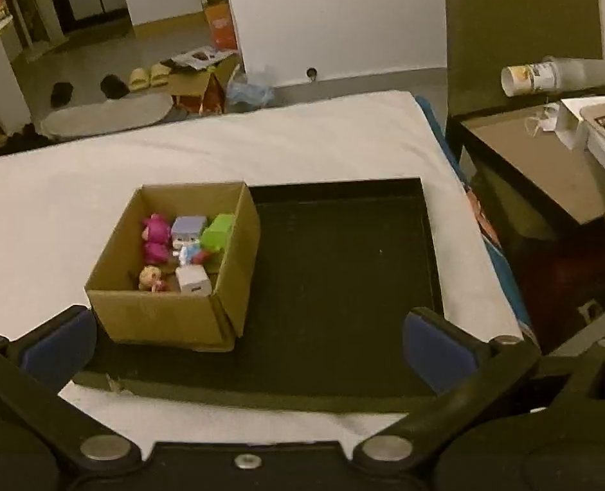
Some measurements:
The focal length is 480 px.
Query: Between the spot at pixel (427, 120) and the spot at pixel (38, 306), which is further from where the shot was taken?
Result: the spot at pixel (427, 120)
Query: What's the straight distance from the spot at pixel (38, 306) over to the spot at pixel (427, 120), in meters?
Result: 0.664 m
Query: From where this photo was taken, how far away is the spot at pixel (389, 399), in meters?
Result: 0.401 m
Query: depth of the spot at pixel (107, 0) relative to the spot at pixel (379, 328), how much more
Report lengths in meters.
Result: 2.173 m
Query: Which has more distance from the camera: the spot at pixel (152, 395) or the spot at pixel (471, 120)?
Result: the spot at pixel (471, 120)
Query: Let me check the distance from the spot at pixel (152, 395) to the spot at pixel (389, 399). Report lengths in meters.
Result: 0.228 m
